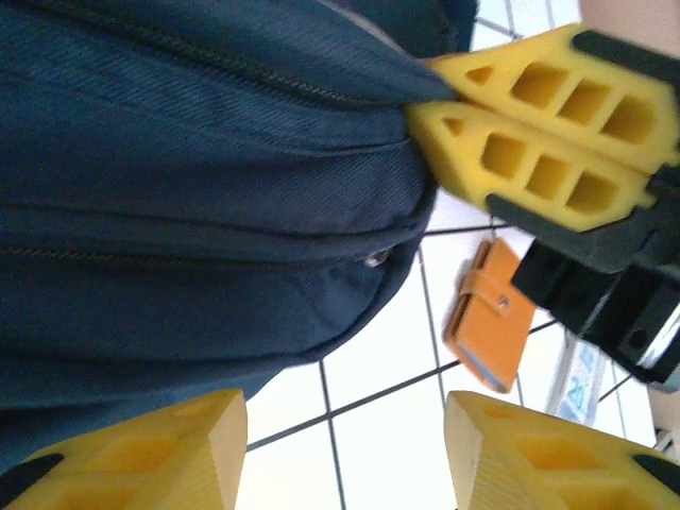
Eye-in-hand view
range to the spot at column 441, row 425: 30cm
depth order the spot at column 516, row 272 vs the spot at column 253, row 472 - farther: The spot at column 253, row 472
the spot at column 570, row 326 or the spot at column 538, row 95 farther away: The spot at column 570, row 326
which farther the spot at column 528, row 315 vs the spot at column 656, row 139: The spot at column 528, row 315
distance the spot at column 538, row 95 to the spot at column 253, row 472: 21cm
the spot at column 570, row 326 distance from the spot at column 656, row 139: 7cm
